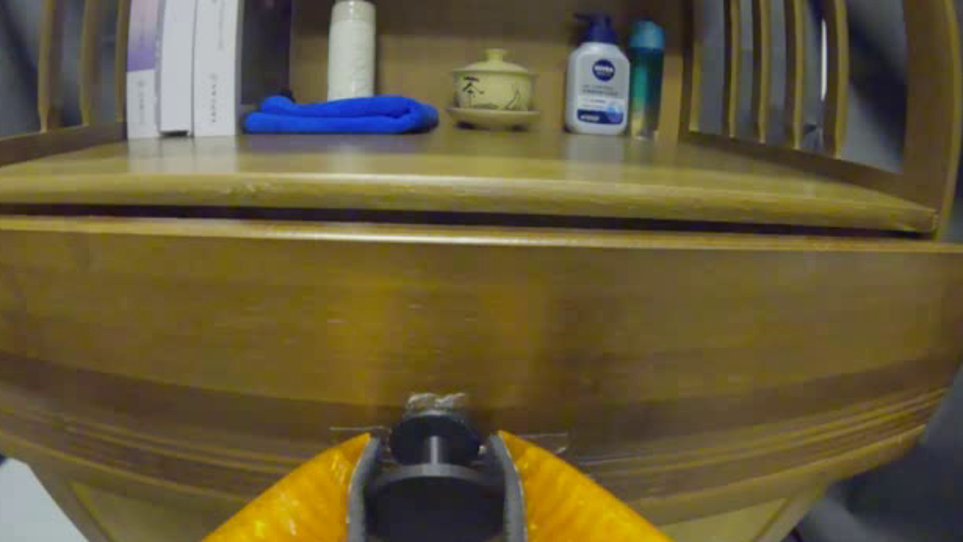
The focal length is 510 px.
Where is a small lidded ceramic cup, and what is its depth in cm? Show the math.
Position in the image: (494, 85)
Edges: (454, 89), (533, 89)
Size in the image = 533 - 454 = 79 px
Physical size ≈ 6.9 cm
Depth = focal length · physical size / size in the image = 510 · 6.9 / 79 = 44.5 cm
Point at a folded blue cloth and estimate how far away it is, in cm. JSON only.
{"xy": [342, 116], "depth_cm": 35.8}
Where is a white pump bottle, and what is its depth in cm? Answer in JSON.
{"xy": [351, 35], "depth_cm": 42.5}
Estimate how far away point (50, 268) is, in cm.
12.8
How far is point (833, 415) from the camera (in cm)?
14.9
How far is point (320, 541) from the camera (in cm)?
8.2
